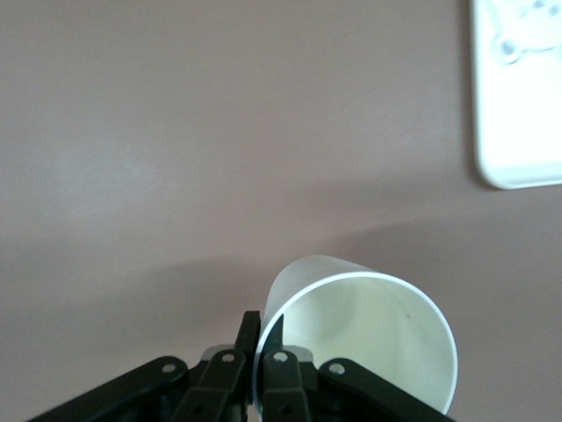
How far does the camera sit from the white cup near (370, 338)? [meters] Around 0.197 m.
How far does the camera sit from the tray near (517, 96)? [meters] Around 0.323 m.
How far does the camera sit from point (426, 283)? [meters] Around 0.335 m.
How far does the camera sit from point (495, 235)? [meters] Around 0.337 m.
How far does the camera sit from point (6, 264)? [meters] Around 0.297 m.
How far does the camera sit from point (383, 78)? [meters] Around 0.313 m.
